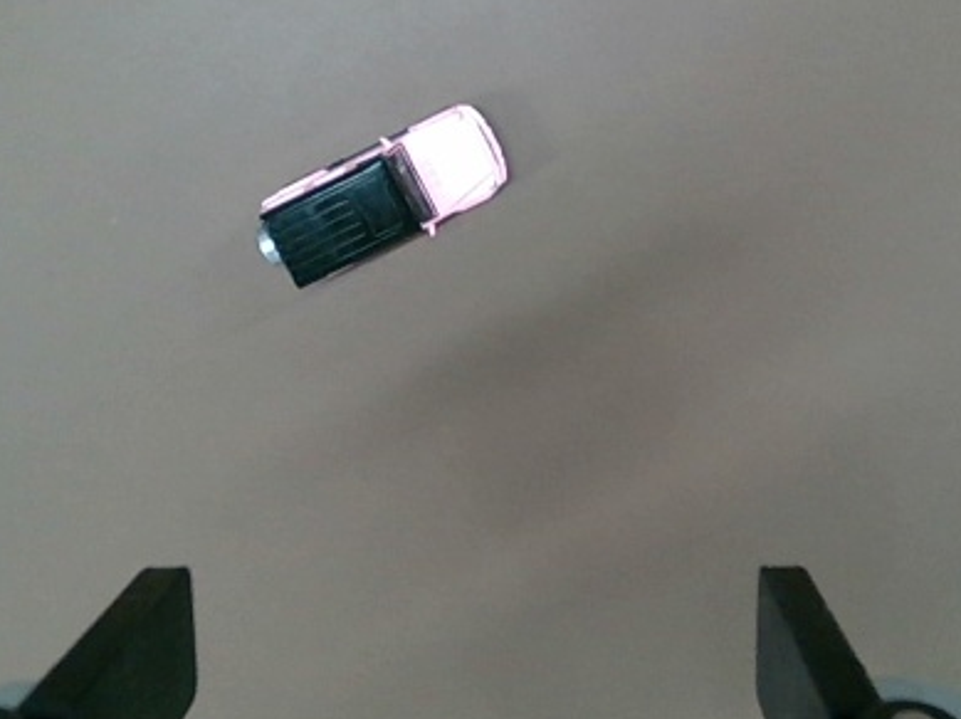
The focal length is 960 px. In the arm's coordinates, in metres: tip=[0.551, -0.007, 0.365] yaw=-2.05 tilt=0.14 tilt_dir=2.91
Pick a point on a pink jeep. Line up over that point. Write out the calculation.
Pink jeep: at (381, 201)
Spot straight below the gripper: (496, 194)
Gap right in the image ≈ -0.058 m
Gap up in the image ≈ 0.003 m
Image right, in the arm's axes = (cos(yaw), sin(yaw)) = (cos(-2.05), sin(-2.05)) = (-0.461, -0.887)
Image up, in the arm's axes = (-sin(yaw), cos(yaw)) = (0.887, -0.461)
Move = gap right × image right + gap up × image up = -0.058 × (-0.461, -0.887) + 0.003 × (0.887, -0.461) = (0.029, 0.050) m
Target = tip + move = (0.551, -0.007) + (0.029, 0.050) = (0.580, 0.043) m
Distance to move = √(0.029² + 0.050²) = 0.058 m
Already lined up (within 0.02 m)? 0.058 ≥ 0.02, so no
